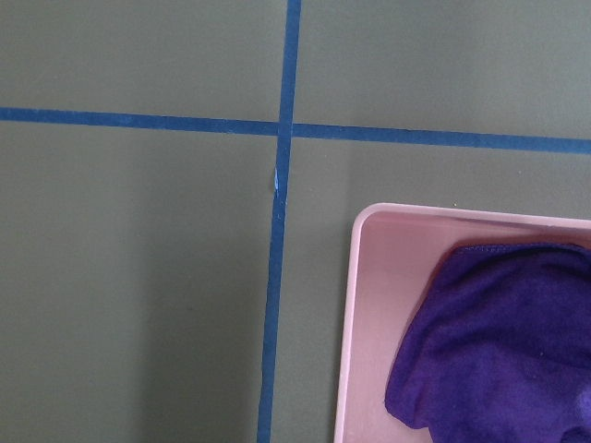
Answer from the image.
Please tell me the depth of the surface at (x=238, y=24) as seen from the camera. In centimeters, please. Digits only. 31.1
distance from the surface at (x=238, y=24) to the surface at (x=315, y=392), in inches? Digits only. 10.9
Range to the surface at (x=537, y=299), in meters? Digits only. 0.282
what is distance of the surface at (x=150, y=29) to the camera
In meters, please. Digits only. 0.315
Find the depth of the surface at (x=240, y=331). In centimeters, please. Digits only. 32.0
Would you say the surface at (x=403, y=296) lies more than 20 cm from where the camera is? yes
